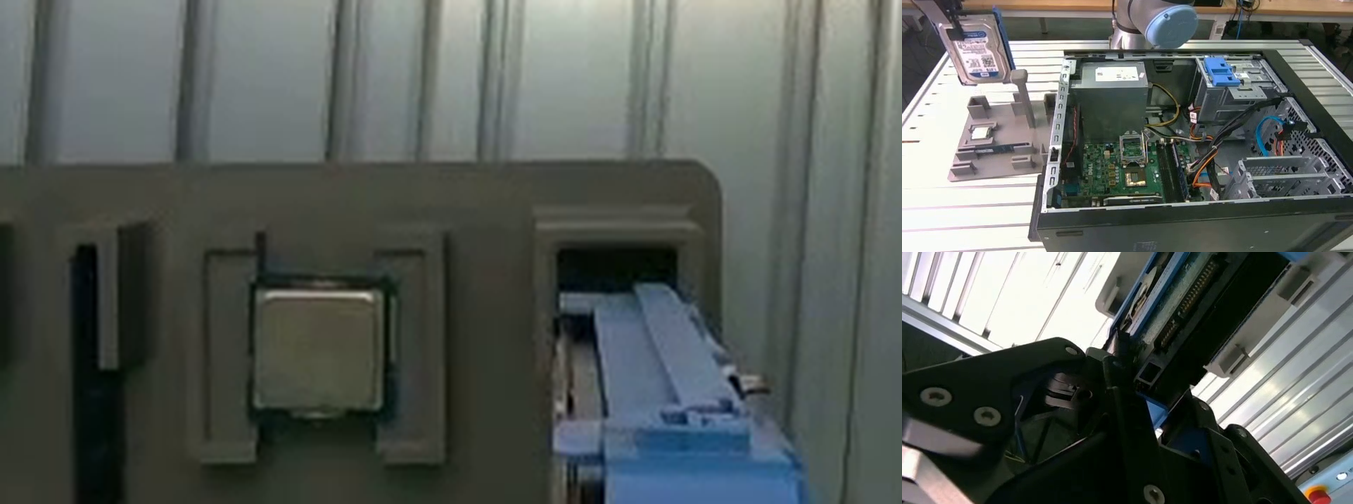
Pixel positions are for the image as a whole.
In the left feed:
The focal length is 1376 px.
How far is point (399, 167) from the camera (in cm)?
35.2
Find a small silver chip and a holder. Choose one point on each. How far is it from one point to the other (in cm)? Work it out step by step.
Small silver chip: pixel (316, 350), depth ~ 34.1 cm
Holder: pixel (1, 233), depth ~ 34.6 cm
Offset across the image ~ 8.6 cm
Depth offset = 34.6 - 34.1 = 0.5 cm
Straight-line distance = sqrt(offset across the image**2 + depth offset**2) = sqrt(8.6**2 + 0.5**2) = 8.6 cm
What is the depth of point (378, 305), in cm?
34.1
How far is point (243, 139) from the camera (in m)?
0.36
